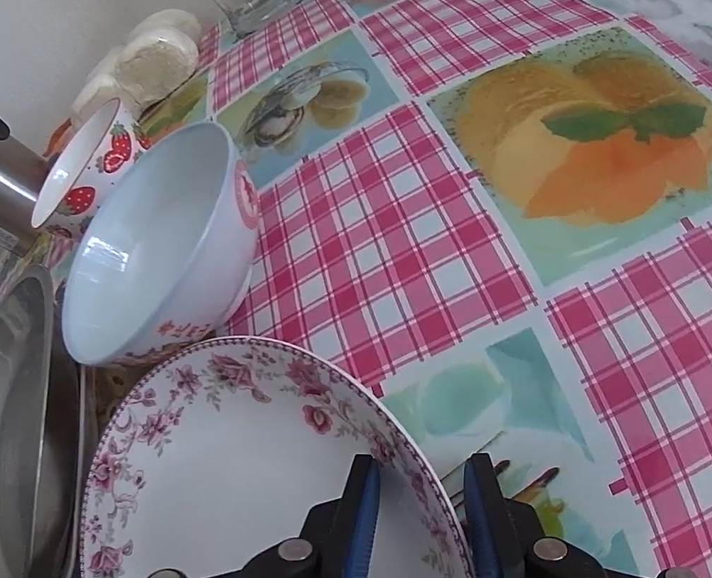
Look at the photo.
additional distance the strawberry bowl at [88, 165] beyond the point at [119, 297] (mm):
40
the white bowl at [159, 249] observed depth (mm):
203
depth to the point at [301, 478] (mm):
135
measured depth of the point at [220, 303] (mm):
156
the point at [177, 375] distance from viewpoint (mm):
156
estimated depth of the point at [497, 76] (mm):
184
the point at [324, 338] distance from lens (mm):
162
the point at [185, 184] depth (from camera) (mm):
200
